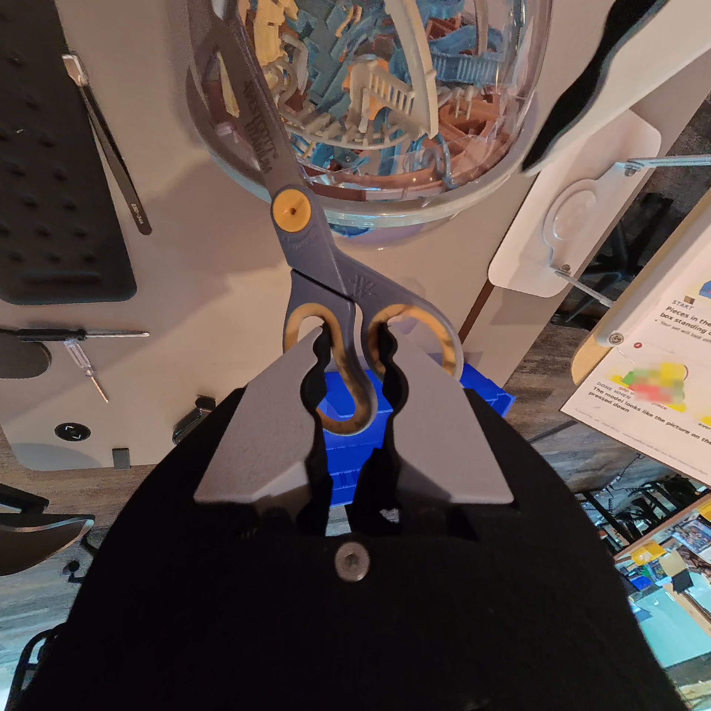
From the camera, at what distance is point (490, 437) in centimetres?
7.7

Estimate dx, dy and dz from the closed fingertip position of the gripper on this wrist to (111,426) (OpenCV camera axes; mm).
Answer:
(-327, 110, 246)

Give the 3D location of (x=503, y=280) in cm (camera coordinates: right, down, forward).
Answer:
(21.9, -11.1, 44.0)

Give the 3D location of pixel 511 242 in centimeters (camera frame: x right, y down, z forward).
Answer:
(21.3, -15.4, 40.5)

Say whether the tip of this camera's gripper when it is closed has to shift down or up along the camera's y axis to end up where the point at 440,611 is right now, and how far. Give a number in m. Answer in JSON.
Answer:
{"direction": "down", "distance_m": 0.053}

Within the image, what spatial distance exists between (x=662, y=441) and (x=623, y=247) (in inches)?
54.72

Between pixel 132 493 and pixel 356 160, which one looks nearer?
pixel 356 160

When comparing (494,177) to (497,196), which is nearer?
(494,177)

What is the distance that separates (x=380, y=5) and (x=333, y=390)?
0.344 metres

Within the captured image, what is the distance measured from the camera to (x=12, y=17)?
0.185 m

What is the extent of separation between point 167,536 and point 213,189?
309 millimetres

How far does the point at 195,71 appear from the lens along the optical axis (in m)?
0.151

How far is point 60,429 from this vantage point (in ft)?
1.239

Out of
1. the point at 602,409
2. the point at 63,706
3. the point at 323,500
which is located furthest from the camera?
the point at 323,500

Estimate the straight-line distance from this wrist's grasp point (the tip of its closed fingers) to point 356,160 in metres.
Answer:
0.086

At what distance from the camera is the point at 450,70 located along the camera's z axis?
0.461 feet

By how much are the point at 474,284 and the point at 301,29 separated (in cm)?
36.0

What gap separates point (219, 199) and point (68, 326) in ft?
0.688

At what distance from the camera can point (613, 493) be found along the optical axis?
4130mm

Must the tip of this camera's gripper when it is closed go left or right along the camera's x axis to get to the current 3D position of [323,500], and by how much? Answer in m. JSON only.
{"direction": "left", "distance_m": 0.044}

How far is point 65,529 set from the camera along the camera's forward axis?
0.367m

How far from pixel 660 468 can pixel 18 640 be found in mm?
6920

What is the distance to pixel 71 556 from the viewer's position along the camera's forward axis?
5.588 ft

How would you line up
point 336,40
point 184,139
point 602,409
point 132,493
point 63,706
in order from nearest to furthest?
point 63,706 → point 336,40 → point 184,139 → point 602,409 → point 132,493

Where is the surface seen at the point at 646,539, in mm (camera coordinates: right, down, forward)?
(3011, 1904, 3084)

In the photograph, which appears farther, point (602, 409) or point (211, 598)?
point (602, 409)

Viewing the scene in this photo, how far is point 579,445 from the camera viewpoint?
9.611 feet
